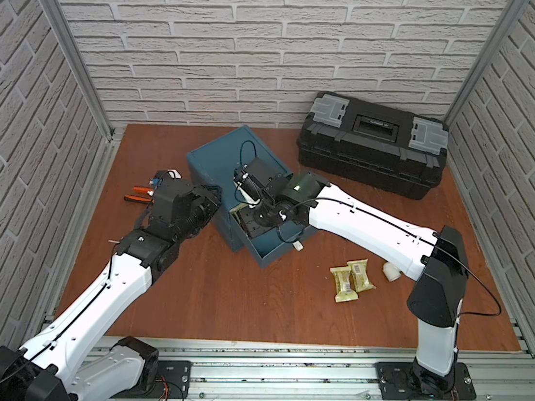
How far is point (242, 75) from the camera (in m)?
1.098
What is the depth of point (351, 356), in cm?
80.9
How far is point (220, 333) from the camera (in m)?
0.821
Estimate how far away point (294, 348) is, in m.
0.819
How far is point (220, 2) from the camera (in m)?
0.917
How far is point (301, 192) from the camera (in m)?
0.565
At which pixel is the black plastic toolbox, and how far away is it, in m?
(378, 145), 0.970 m
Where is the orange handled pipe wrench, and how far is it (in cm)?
(147, 192), 58.9 cm
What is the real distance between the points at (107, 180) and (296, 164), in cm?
60.7
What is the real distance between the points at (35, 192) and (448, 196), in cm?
115.5
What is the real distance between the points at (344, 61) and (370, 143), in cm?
27.0
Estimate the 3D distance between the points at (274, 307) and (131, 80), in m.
0.805
